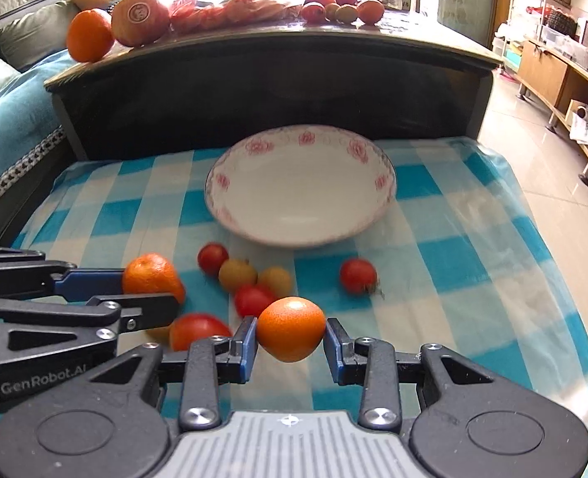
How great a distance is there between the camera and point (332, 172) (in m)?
0.321

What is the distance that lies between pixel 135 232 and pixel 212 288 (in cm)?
11.8

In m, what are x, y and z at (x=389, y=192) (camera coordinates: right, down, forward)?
(0.084, -0.041, 0.260)

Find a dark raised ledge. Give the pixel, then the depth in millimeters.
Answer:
[270,53], 296 millimeters

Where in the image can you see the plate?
[301,185]

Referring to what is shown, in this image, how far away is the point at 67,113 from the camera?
37.8 cm

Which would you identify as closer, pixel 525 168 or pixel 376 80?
pixel 376 80

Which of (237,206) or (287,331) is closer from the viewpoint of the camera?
(287,331)

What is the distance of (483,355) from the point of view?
18.6 centimetres

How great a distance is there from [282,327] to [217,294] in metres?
0.134

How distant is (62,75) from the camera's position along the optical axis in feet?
1.023

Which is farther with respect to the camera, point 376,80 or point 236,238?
point 376,80

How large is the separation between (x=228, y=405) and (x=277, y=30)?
0.350 m

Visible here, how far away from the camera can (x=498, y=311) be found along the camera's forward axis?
20.5cm

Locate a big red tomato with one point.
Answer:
(198,332)

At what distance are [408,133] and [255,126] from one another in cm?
19.4

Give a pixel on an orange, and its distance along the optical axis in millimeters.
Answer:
(90, 34), 281 millimeters

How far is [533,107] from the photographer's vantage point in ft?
3.942

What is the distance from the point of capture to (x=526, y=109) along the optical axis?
1.184 meters

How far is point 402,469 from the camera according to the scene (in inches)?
1.57

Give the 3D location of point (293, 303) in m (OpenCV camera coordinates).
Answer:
(0.000, 0.027, 0.127)
